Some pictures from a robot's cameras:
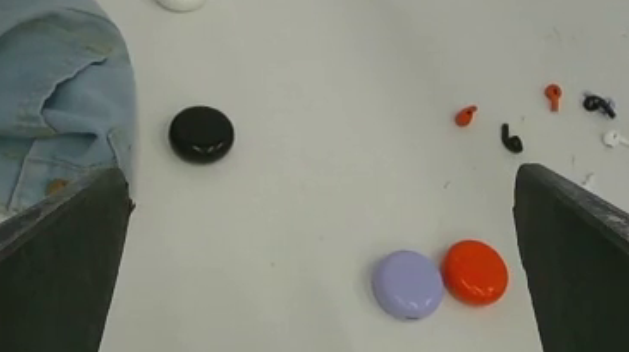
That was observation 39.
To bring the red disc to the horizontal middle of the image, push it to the left.
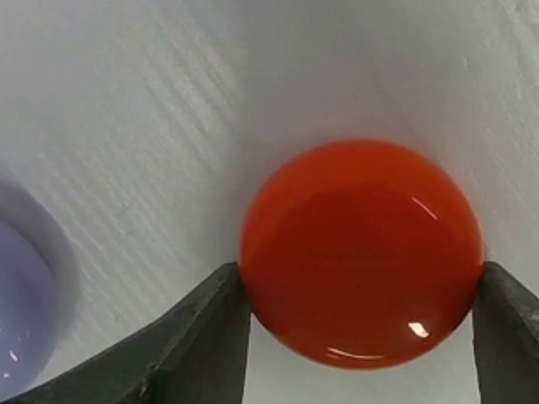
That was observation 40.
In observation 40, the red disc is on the right.
